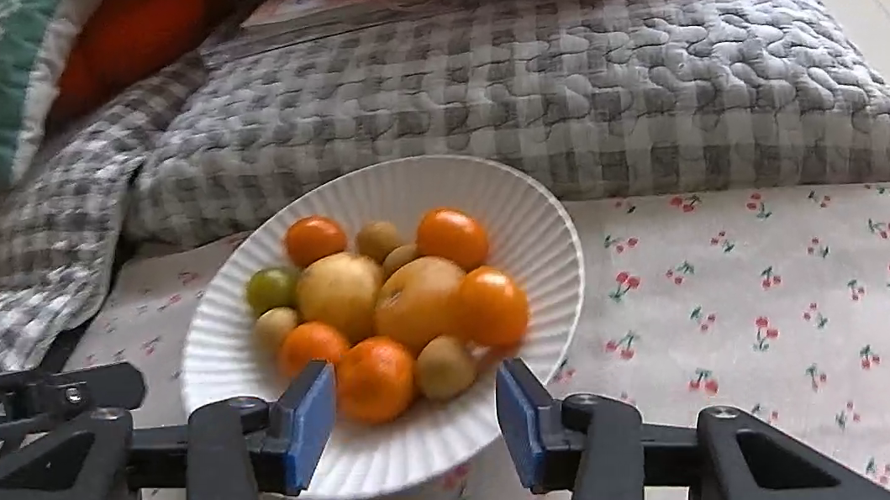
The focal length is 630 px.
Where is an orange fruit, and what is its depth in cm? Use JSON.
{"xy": [375, 376], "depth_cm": 26.7}
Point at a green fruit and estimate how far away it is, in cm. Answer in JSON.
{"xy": [272, 289], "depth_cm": 33.0}
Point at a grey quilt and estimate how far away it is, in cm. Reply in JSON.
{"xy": [715, 73], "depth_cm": 32.2}
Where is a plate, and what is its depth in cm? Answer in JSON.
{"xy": [534, 239], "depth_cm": 30.5}
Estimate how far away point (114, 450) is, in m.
0.077
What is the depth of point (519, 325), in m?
0.266
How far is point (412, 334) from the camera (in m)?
0.284
